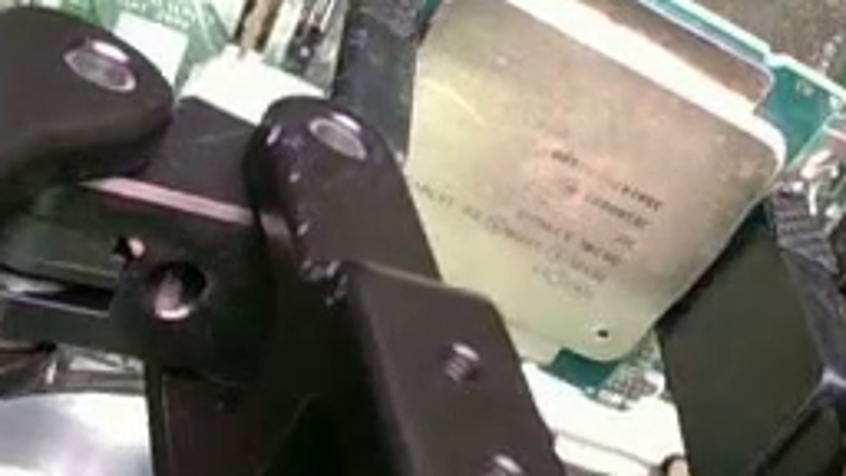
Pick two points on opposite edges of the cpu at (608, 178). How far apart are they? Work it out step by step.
True size ≈ 4.2 cm
Edges: (413, 66), (726, 245)
Apparent size = sqrt((726 - 413)^2 + (245 - 66)^2) = 361 px
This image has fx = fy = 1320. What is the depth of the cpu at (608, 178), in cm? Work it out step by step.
Distance from the camera = focal length * true size / apparent size = 1320 * 4.2 / 361 = 15.4 cm
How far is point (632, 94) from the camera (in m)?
0.143
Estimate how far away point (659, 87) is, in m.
0.143
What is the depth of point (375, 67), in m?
0.134
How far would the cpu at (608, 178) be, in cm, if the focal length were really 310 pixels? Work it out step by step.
Distance from the camera = focal length * true size / apparent size = 310 * 4.2 / 361 = 3.6 cm
